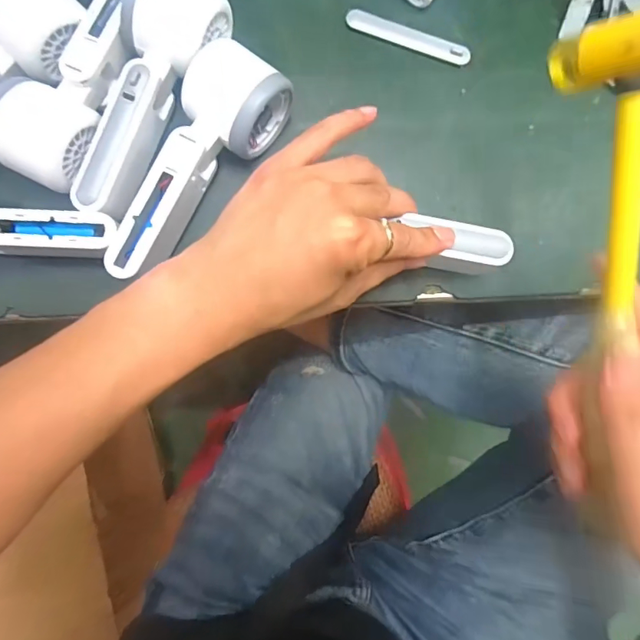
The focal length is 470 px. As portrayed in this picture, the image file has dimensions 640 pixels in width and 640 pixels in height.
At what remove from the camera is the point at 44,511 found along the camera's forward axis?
0.558 metres

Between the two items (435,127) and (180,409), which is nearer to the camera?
(435,127)

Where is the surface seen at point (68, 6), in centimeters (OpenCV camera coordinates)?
(-16.8, -21.0, 30.7)

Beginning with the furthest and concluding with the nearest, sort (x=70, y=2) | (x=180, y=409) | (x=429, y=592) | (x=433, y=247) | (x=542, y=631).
1. (x=180, y=409)
2. (x=429, y=592)
3. (x=542, y=631)
4. (x=70, y=2)
5. (x=433, y=247)

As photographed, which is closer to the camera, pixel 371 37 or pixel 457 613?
pixel 371 37

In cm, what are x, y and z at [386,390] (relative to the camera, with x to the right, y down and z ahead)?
(7.4, 7.8, 52.6)

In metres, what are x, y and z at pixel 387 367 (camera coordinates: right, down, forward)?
(0.066, 0.046, 0.457)

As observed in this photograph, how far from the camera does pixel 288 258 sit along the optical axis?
23.5 cm

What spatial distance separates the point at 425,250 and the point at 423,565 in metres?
0.323

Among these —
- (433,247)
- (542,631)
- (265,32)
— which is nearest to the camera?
(433,247)

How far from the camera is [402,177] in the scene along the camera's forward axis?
0.344 meters

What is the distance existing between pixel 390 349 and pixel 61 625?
524mm

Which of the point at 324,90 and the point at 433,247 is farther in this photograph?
the point at 324,90

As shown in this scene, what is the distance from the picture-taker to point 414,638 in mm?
411

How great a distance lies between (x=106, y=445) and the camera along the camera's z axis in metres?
0.847

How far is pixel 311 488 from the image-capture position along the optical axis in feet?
1.470

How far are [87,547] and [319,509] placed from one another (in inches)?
13.19

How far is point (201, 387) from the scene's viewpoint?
3.492 ft

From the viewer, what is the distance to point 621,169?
0.205 meters

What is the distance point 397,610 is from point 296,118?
421 mm

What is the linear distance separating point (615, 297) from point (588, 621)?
310 millimetres

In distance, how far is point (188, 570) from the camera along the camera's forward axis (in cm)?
43.1

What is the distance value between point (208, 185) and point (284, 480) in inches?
10.63
